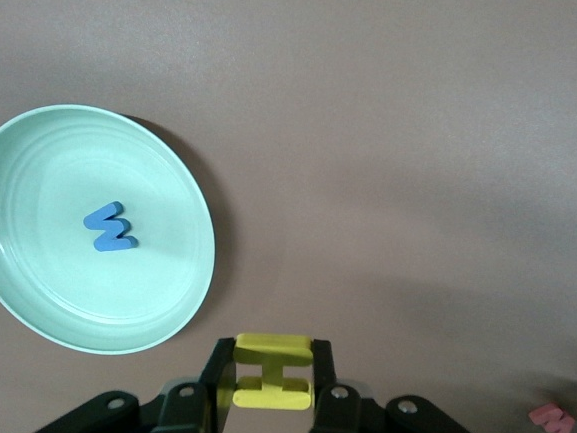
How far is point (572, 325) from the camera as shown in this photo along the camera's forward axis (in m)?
0.309

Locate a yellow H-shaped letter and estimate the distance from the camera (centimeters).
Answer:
[272,347], 14.2 centimeters

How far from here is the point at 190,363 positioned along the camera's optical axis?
0.350 meters

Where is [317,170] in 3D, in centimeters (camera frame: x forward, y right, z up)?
(29.8, 2.2, 3.5)

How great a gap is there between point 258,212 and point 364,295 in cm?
11.1

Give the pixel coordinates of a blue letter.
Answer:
[110, 228]

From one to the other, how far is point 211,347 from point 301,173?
175mm

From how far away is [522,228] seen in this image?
0.295m

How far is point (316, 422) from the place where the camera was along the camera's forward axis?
0.311 ft

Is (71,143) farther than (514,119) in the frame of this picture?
Yes

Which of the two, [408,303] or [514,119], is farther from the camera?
[408,303]

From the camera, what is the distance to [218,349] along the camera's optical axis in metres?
0.149

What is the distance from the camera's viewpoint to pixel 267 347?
14.2 cm

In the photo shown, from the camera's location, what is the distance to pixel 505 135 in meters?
0.280

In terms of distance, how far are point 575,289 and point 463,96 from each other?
181 millimetres

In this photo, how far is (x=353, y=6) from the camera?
26.9 cm

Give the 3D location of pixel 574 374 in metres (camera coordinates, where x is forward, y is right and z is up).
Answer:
(0.319, 0.245, -0.135)

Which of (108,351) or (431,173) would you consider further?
(108,351)

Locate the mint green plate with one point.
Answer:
(179,198)

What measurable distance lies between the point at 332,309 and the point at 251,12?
23.6 centimetres
